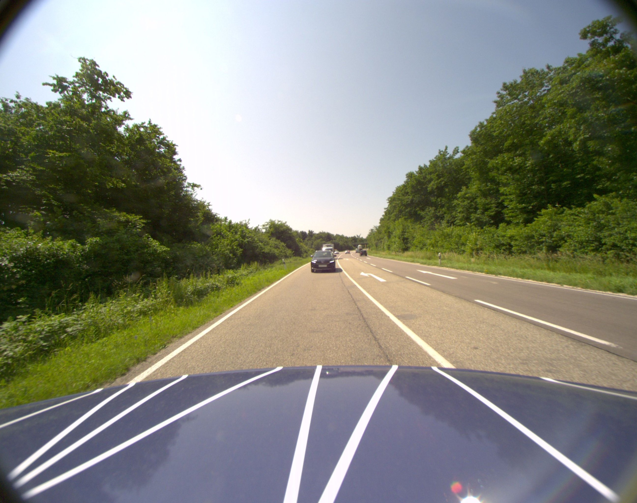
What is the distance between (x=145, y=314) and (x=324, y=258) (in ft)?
39.6

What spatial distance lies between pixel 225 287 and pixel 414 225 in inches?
1862

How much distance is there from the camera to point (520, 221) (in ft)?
86.4

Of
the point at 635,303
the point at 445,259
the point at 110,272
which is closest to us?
the point at 635,303

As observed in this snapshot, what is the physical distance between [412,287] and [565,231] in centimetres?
1064

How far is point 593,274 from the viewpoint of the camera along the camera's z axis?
914cm

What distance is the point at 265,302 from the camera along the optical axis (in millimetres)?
7835

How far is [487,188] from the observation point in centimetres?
3162

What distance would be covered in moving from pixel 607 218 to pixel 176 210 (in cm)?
2987

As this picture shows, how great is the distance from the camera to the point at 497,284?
957 centimetres

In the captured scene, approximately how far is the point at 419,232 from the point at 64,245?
43477 millimetres

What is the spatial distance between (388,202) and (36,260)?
65292mm

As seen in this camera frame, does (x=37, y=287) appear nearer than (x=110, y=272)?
Yes

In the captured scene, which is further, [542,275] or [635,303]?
[542,275]

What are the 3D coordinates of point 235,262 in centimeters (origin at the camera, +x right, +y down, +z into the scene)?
(-709, 72, 1888)

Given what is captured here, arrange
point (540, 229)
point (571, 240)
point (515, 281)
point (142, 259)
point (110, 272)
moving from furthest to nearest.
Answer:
point (540, 229)
point (571, 240)
point (515, 281)
point (142, 259)
point (110, 272)

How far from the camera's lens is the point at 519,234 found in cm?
1504

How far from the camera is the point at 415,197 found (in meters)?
54.1

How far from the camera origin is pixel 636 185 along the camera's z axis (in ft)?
44.3

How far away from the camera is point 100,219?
10.7m

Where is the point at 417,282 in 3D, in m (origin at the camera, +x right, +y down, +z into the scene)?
(4.76, 1.41, 10.88)

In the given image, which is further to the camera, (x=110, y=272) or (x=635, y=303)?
(x=110, y=272)

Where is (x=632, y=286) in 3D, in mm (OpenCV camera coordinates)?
(9525, 1004, 6817)
